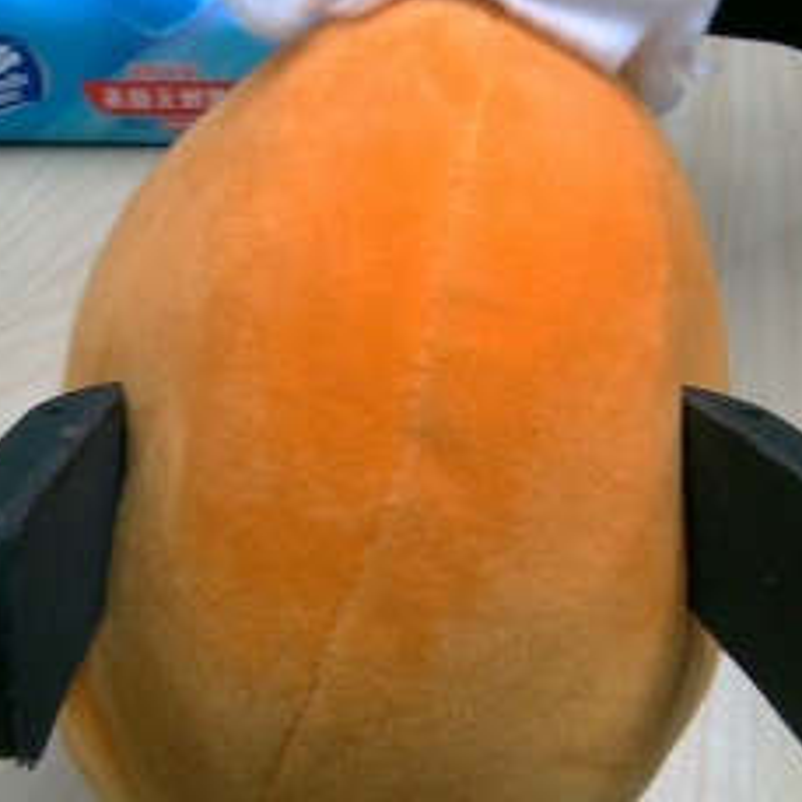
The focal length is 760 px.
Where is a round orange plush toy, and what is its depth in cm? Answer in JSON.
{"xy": [401, 327], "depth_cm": 7.6}
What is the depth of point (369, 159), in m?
0.083
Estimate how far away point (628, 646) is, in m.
0.077
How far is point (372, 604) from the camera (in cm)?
7.1
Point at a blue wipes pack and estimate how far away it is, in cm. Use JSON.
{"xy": [61, 50], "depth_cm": 27.4}
